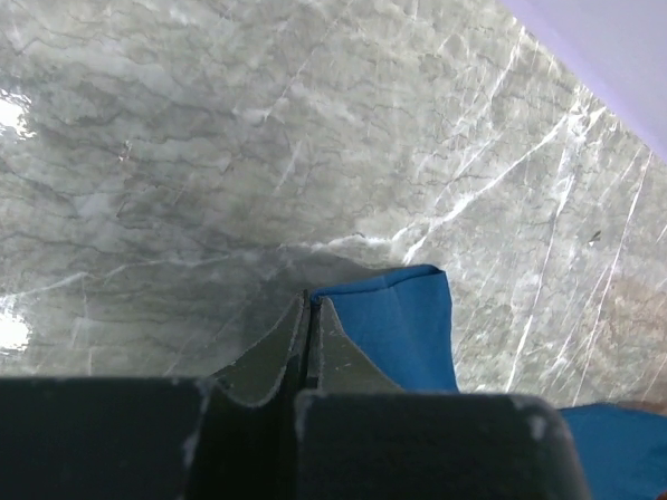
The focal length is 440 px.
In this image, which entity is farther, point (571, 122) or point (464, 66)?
point (571, 122)

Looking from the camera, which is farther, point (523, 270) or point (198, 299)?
point (523, 270)

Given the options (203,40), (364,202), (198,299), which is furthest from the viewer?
(364,202)

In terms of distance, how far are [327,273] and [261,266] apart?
1.52 inches

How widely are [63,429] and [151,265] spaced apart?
172mm

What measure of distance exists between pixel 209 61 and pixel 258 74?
0.072 ft

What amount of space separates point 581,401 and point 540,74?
306 millimetres

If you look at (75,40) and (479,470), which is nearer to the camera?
(479,470)

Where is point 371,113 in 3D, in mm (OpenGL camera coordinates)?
(20, 71, -228)

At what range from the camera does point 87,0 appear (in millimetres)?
159

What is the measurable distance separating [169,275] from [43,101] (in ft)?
0.272

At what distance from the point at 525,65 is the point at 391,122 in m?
0.109

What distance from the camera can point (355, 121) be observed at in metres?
0.225

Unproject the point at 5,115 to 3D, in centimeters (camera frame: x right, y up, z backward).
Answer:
(-11.8, 4.8, -15.5)

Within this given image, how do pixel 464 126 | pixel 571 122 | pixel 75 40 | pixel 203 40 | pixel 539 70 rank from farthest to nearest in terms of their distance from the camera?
1. pixel 571 122
2. pixel 539 70
3. pixel 464 126
4. pixel 203 40
5. pixel 75 40

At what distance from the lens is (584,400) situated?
41.3 cm

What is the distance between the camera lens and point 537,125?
0.292 m

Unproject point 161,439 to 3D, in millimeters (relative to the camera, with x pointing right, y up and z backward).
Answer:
(-12, -13, -31)

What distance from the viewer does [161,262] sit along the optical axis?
0.635 feet

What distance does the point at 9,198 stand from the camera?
0.161 meters

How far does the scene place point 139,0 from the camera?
6.58 inches

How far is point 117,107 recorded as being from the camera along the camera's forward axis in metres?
0.172

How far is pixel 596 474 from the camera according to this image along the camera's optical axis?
45.9 centimetres
